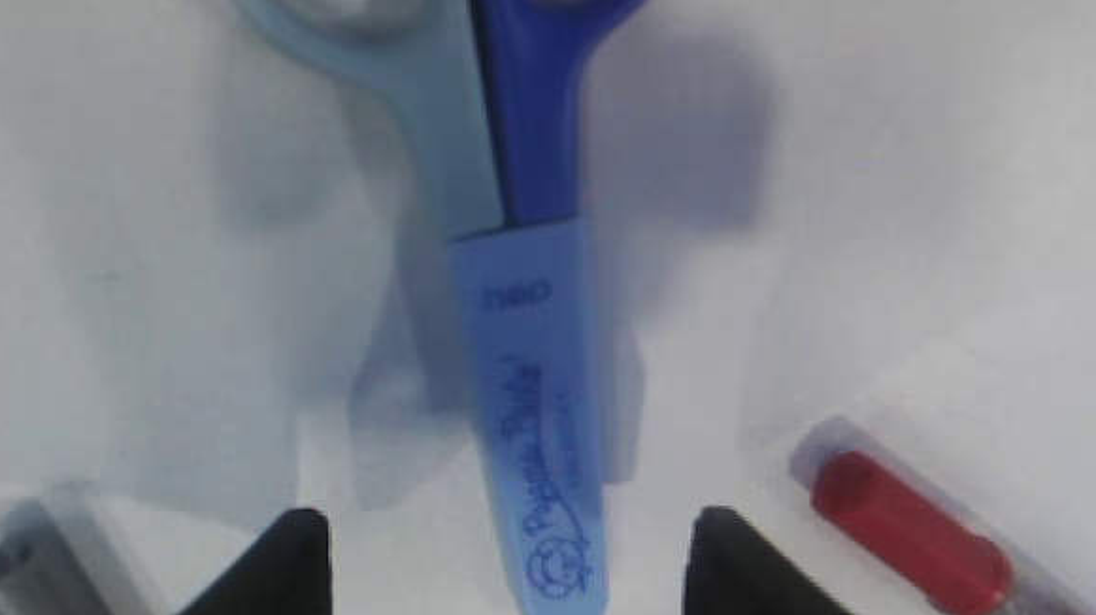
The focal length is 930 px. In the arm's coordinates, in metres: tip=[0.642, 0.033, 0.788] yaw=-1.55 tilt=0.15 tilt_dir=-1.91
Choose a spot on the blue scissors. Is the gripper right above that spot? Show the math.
Blue scissors: at (481, 91)
Where the gripper would land: (496, 511)
Offset right in the image: about -0.002 m
Offset up in the image: about 0.059 m
Image right, in the arm's axes = (cos(yaw), sin(yaw)) = (cos(-1.55), sin(-1.55)) = (0.021, -1.000)
Image up, in the arm's axes = (-sin(yaw), cos(yaw)) = (1.000, 0.021)
Move = offset right * image right + offset up * image up = -0.002 * (0.021, -1.000) + 0.059 * (1.000, 0.021) = (0.059, 0.003) m
Goal = tip + move = (0.642, 0.033) + (0.059, 0.003) = (0.701, 0.036) m
Distance to move = sqrt(0.059^2 + 0.003^2) = 0.059 m
Lined up (within 0.02 m)? 0.059 >= 0.02, so no
